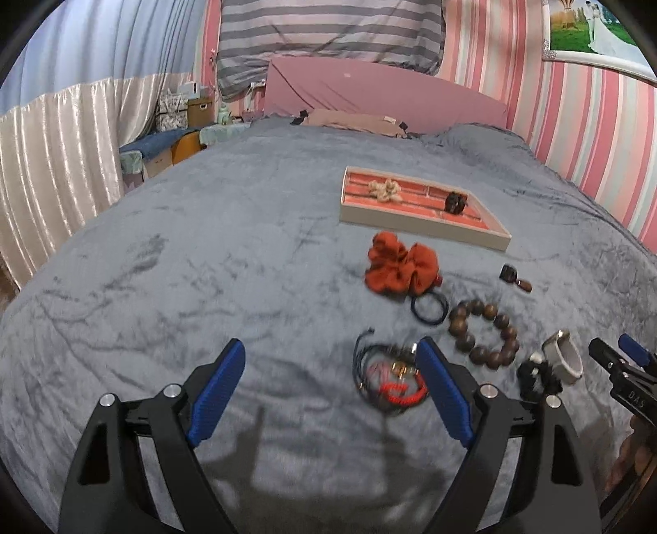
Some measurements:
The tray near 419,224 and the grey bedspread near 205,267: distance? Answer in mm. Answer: 326 mm
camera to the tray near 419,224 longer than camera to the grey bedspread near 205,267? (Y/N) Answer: Y
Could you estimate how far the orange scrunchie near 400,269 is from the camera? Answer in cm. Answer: 26.4 cm
